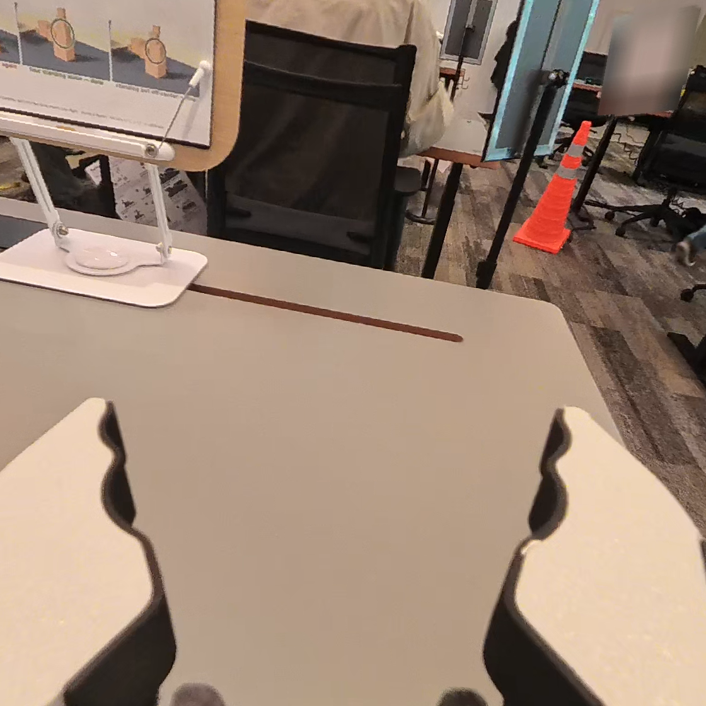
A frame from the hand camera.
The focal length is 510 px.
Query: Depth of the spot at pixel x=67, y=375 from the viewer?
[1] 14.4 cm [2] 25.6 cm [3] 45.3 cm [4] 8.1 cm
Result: 3
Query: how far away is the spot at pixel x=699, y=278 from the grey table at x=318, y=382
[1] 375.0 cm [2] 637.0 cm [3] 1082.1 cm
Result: 1
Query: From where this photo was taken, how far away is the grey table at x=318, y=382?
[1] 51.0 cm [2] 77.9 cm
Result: 1
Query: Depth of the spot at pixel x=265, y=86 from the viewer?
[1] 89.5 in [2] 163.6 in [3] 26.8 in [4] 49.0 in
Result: 4
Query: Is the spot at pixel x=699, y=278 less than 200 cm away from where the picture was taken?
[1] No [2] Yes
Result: 1
